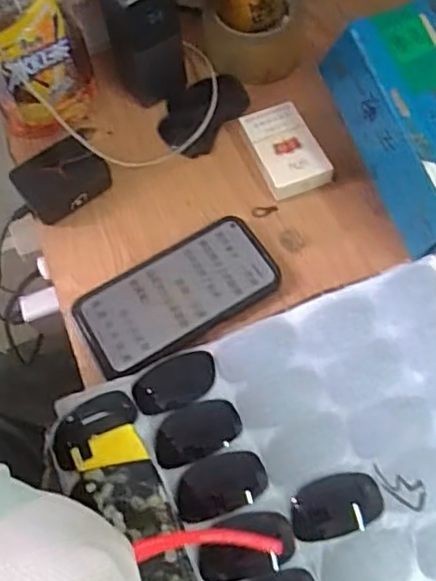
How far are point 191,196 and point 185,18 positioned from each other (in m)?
0.246

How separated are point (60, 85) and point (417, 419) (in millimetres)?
408

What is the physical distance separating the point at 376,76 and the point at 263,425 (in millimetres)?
267

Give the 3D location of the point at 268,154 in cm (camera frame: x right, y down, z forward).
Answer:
(4.6, -12.6, 55.4)

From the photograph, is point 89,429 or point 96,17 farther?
point 96,17

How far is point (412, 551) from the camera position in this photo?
0.363m

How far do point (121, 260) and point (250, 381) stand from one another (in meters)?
0.191

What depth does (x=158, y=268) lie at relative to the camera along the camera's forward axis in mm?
518

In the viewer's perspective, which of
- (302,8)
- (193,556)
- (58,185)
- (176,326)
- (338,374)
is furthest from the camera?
(302,8)

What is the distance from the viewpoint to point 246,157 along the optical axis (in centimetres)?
56.2

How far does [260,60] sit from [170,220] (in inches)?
7.69

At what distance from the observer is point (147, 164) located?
56.4 centimetres

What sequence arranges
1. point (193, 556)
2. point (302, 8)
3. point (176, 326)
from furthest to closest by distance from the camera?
point (302, 8), point (176, 326), point (193, 556)

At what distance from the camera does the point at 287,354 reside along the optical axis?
0.409 meters

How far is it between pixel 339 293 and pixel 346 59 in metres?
0.195

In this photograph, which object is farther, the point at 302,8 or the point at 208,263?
the point at 302,8

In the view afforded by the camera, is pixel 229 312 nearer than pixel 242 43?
Yes

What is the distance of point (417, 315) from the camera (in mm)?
414

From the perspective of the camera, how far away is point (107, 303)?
0.511 meters

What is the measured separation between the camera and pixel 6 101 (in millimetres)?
530

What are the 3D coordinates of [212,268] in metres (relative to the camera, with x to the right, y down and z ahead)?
(-0.005, -0.019, 0.515)

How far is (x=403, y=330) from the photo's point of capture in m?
0.412

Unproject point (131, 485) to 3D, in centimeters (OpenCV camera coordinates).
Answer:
(-4.8, 10.9, 35.6)
